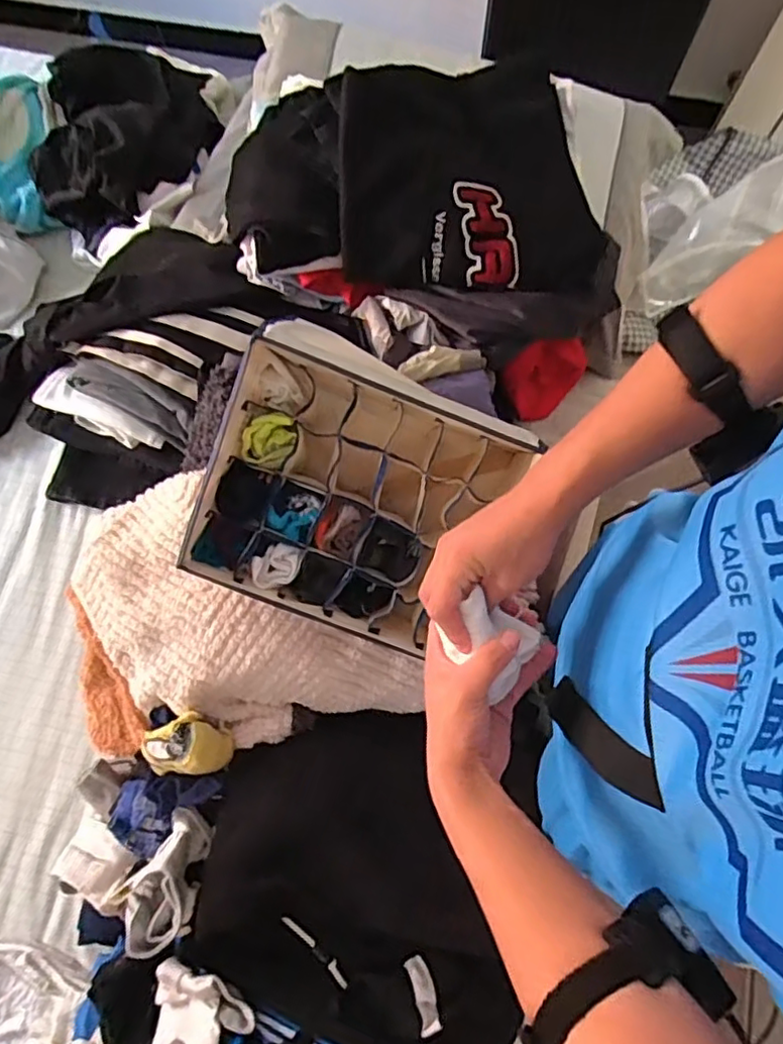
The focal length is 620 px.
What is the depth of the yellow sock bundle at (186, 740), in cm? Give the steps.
Endpoints: (140, 744), (234, 744)
True size ≈ 11.0 cm
Size in the image = 234 - 140 = 94 px
Depth = focal length * true size / size in the image = 620 * 11.0 / 94 = 72.6 cm
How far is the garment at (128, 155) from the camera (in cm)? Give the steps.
Endpoints: (91, 44), (89, 244)
True size ≈ 33.6 cm
Size in the image = sqrt((91 - 89)^2 + (244 - 44)^2) = 200 px
Depth = focal length * true size / size in the image = 620 * 33.6 / 200 = 104.2 cm
